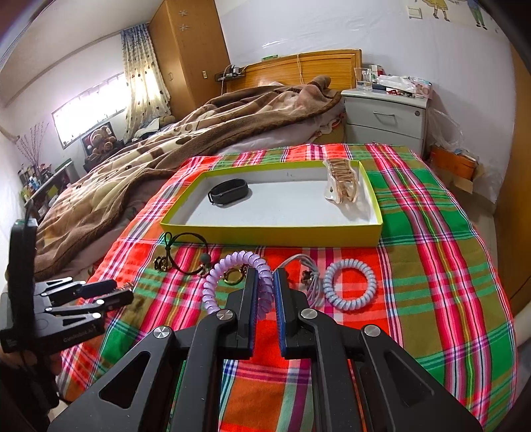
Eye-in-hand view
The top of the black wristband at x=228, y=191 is 1.9cm above the table.
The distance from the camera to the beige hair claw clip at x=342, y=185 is 22.6cm.
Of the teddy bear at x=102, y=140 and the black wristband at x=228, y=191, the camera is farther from the teddy bear.
